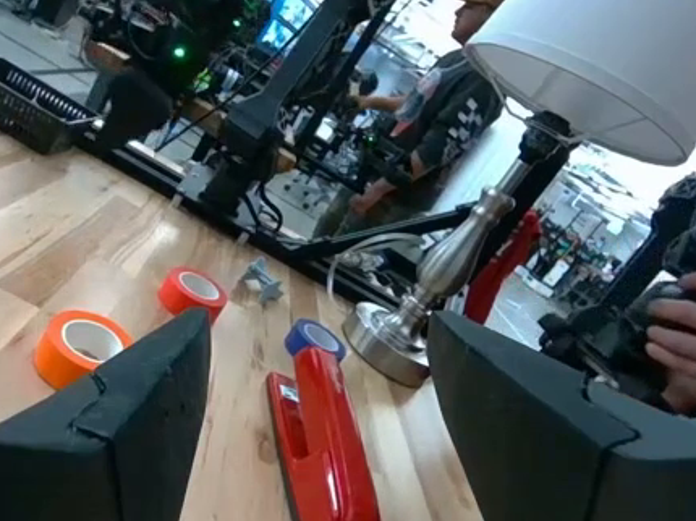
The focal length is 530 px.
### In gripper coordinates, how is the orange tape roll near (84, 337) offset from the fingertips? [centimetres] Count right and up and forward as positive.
-14.3, -12.6, 22.5

